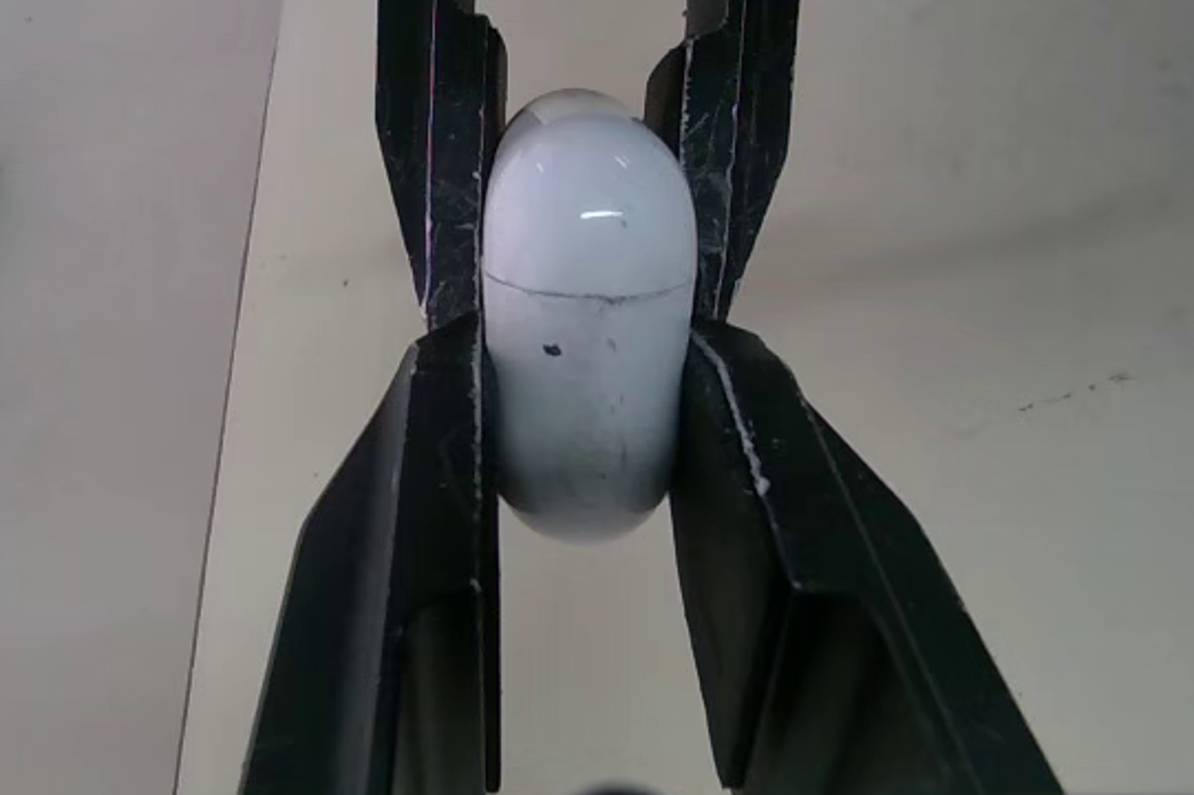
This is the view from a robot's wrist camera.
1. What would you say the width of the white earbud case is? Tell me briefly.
Something like 0.7 inches.
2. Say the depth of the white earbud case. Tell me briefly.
Roughly 3.0 inches from the viewpoint.
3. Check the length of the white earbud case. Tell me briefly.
I'd say 1.7 inches.
